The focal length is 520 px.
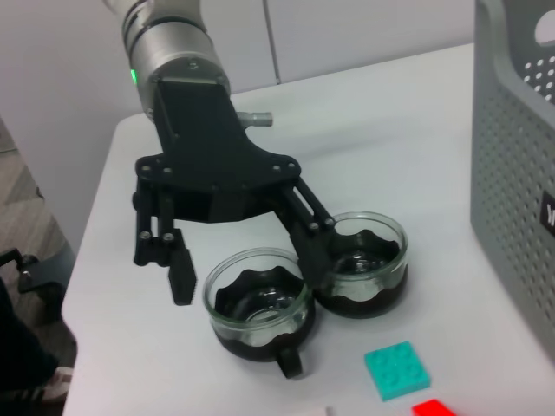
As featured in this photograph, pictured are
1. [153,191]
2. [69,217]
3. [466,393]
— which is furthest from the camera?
[69,217]

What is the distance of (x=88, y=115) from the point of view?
2.458 ft

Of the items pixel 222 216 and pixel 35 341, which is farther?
pixel 35 341

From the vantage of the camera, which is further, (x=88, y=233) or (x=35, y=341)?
(x=35, y=341)

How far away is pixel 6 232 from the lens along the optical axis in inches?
80.16

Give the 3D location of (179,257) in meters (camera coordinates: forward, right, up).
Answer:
(0.254, -0.050, -0.023)

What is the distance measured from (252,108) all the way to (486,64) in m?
0.40

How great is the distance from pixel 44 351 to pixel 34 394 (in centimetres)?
10.6

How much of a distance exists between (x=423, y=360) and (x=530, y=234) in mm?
105

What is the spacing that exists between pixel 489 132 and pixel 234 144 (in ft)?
0.58

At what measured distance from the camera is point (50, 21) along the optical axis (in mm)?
666

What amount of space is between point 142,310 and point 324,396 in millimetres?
174

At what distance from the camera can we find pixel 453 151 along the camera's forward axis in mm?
534

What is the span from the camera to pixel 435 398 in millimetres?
325

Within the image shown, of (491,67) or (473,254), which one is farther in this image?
(473,254)

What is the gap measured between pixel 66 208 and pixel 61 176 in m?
0.06

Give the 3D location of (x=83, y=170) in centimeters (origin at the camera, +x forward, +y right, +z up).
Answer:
(80.1, -30.2, 6.1)

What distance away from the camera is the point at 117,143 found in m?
0.69

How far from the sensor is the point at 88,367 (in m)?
0.40

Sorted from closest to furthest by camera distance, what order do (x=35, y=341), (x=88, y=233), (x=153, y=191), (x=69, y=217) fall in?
(x=153, y=191) → (x=88, y=233) → (x=69, y=217) → (x=35, y=341)

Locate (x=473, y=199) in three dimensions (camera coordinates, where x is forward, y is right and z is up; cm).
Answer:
(41.9, 15.0, 0.8)

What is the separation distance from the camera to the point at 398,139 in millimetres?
572

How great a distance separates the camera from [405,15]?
724mm
